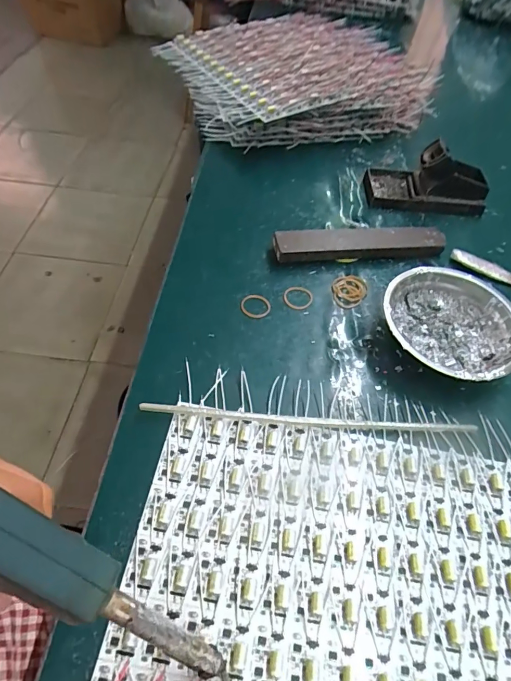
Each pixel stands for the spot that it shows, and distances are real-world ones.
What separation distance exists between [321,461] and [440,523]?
3.77 inches

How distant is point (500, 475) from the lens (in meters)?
0.32

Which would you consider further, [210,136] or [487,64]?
[487,64]

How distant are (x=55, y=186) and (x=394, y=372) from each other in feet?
5.84

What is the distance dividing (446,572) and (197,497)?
0.593ft

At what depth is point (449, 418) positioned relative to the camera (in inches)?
13.66

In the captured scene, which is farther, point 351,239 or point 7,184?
point 7,184

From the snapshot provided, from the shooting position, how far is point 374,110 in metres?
0.60

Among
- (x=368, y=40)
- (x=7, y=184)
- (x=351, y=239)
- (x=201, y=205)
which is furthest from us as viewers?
(x=7, y=184)

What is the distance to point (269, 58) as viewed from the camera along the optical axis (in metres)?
0.60

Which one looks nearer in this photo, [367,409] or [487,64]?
[367,409]

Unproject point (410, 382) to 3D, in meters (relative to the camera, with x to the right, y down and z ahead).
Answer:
(0.143, 0.039, 0.373)

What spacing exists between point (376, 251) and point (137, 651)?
419 mm

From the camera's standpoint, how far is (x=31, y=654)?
0.990 feet

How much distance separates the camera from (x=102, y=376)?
1.16 metres

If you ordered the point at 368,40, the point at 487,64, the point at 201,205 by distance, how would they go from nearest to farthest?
the point at 201,205, the point at 368,40, the point at 487,64

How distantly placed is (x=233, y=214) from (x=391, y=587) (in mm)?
412

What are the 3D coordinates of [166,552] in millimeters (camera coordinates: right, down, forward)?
(-61, 147, 278)

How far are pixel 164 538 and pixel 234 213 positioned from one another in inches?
14.56

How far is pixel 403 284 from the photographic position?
0.40 m

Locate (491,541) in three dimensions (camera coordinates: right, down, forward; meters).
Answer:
(0.173, 0.147, 0.296)

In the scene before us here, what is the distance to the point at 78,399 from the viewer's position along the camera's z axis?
3.729ft

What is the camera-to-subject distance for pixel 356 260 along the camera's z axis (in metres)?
0.46
